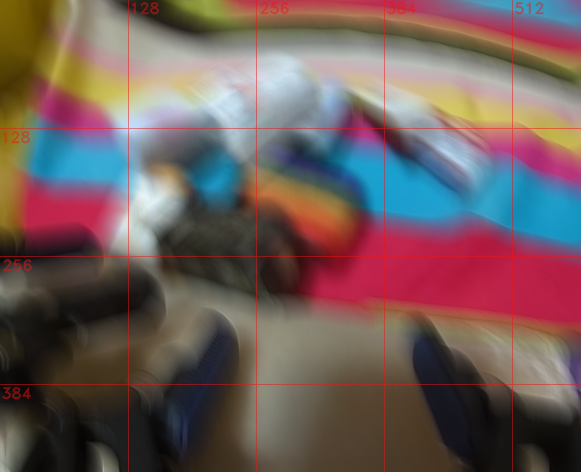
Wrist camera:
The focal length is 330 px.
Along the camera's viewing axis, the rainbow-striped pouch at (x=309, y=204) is 0.19m out.
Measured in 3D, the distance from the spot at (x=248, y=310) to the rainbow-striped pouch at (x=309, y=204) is 0.07m.
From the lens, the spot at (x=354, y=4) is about 0.38m away.
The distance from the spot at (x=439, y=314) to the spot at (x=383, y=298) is 0.04m.
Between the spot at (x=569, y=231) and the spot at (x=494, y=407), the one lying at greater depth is the spot at (x=569, y=231).
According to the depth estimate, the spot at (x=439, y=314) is 0.18m from the camera.
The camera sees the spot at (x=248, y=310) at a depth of 0.17m.
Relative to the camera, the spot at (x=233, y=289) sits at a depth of 0.17m.
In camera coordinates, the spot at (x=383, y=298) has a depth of 0.19m.
